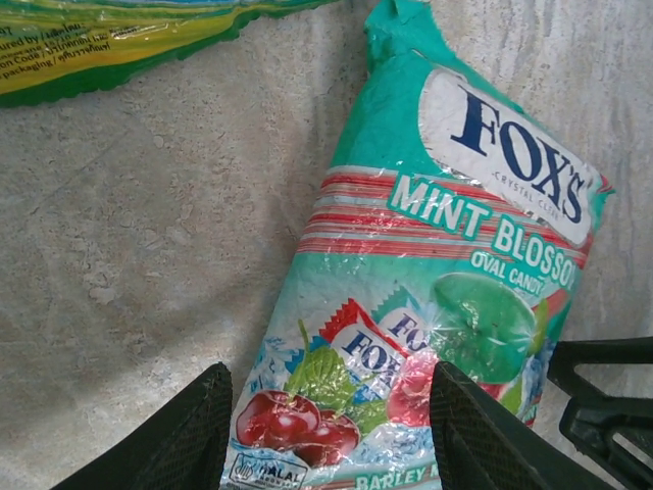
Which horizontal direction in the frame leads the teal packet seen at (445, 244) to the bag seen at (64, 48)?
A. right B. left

B. left

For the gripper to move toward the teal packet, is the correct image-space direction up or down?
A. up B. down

A. up

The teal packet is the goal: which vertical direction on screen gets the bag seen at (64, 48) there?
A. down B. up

A. down

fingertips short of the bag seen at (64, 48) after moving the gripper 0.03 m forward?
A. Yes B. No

B. No

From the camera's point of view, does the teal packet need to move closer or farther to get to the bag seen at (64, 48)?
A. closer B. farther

A. closer

